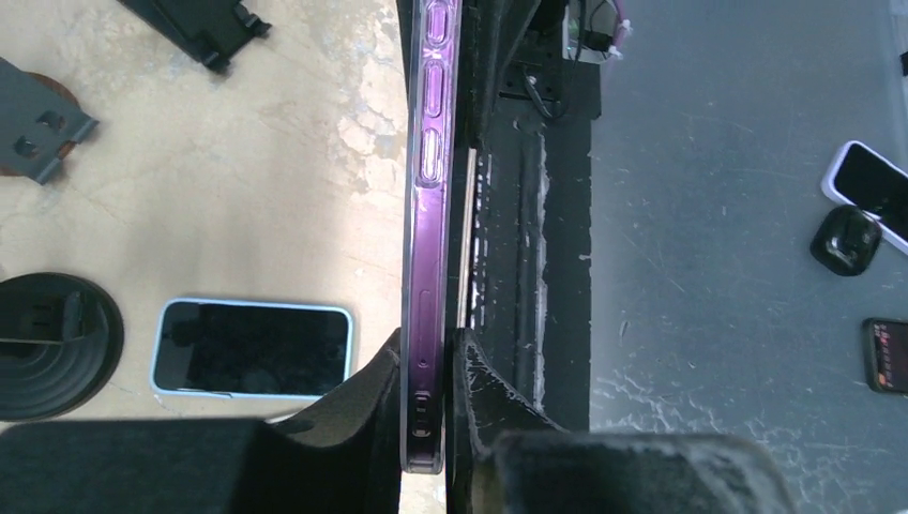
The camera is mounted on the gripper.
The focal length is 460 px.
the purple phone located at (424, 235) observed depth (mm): 105
